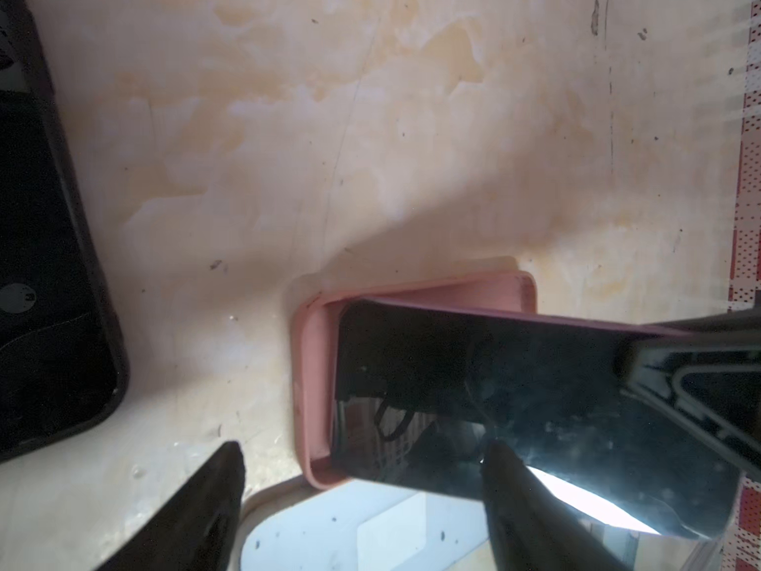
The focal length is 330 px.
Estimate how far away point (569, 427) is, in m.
0.123
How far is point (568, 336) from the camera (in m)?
0.121
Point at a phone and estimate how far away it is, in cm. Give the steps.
Position in the image: (446, 380)
Edges: (336, 380), (689, 434)
Apparent size = √((689 - 336)² + (434 - 380)²) = 357 px
Real size ≈ 12.7 cm
Depth = focal length · real size / apparent size = 330 · 12.7 / 357 = 11.7 cm
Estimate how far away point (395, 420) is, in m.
0.133
